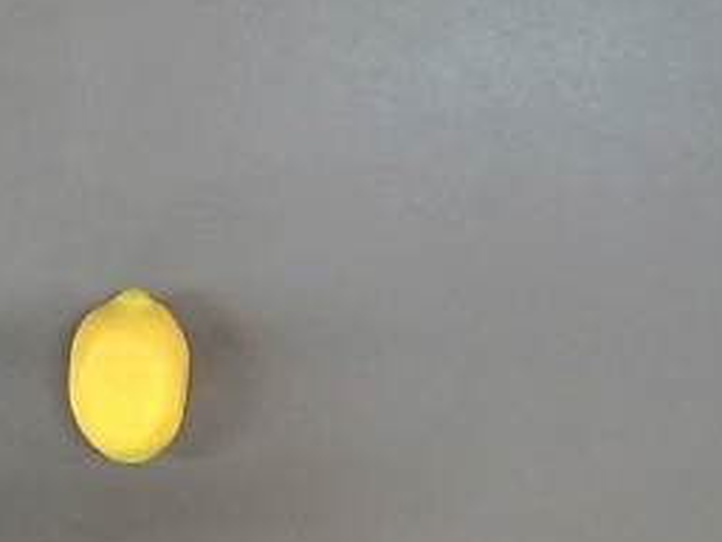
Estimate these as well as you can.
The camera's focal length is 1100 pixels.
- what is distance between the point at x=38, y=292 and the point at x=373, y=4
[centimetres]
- around 23.7 cm
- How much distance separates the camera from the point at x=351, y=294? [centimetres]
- around 60.0 cm
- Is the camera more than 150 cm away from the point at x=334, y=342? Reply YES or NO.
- NO
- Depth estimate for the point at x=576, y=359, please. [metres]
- around 0.607 m
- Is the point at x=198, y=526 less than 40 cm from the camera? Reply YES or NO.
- NO
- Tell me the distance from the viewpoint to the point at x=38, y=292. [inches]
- around 23.4 in
